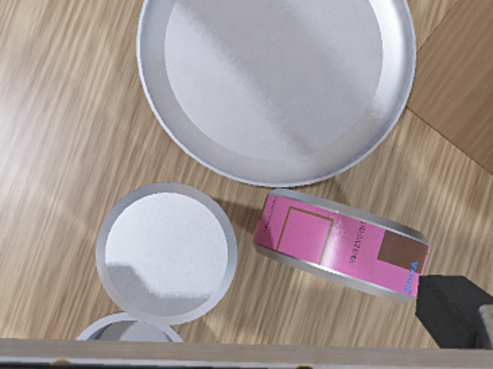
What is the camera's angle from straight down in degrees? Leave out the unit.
8
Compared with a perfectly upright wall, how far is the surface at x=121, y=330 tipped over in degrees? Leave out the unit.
90
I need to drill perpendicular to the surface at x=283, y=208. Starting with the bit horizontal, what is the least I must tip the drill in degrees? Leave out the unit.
29
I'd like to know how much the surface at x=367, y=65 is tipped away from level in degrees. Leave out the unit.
0
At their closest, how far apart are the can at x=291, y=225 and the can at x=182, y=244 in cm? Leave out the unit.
2
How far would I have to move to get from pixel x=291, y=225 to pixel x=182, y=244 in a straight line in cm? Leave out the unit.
8
